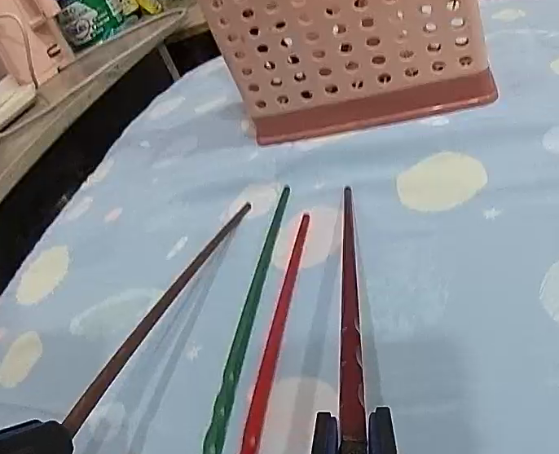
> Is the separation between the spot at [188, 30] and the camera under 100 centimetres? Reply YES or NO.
YES
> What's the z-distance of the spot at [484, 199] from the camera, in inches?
10.1
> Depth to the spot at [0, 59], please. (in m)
0.698
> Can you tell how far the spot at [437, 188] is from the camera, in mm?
277
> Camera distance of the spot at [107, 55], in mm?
693
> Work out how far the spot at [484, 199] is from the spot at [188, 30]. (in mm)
633
